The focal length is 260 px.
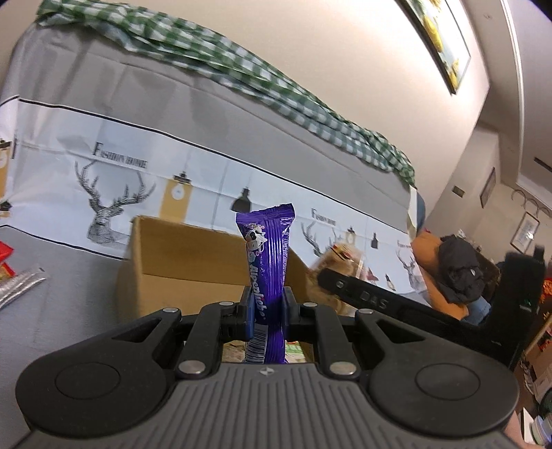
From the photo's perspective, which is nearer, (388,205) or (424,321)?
(424,321)

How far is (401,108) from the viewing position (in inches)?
40.82

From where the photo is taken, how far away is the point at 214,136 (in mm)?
561

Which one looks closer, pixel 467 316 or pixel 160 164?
pixel 160 164

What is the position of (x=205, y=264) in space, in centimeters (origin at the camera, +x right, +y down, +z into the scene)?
(-10.2, 5.4, 40.6)

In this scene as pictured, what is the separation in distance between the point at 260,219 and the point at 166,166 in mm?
447

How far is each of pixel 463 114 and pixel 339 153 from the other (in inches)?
58.01

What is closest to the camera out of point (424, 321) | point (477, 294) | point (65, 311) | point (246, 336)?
point (246, 336)

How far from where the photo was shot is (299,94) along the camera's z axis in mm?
646

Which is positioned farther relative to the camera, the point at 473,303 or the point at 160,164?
the point at 473,303

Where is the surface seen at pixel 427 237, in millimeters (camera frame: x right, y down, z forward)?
(941, 41, 1312)

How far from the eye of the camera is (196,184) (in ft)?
1.848

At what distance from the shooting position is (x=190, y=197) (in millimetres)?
561

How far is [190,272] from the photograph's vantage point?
40.3cm

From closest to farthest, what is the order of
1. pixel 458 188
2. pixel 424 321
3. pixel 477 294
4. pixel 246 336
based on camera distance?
pixel 246 336 < pixel 424 321 < pixel 477 294 < pixel 458 188

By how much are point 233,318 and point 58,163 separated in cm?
52.9

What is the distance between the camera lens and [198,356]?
0.064 meters

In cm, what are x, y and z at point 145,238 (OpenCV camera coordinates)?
(-17.2, 1.0, 32.9)

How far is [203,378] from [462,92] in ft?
6.796

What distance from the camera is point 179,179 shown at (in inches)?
21.15

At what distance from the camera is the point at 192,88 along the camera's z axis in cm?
49.4

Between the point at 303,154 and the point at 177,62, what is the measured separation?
0.432 m

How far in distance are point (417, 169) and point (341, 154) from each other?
869 mm
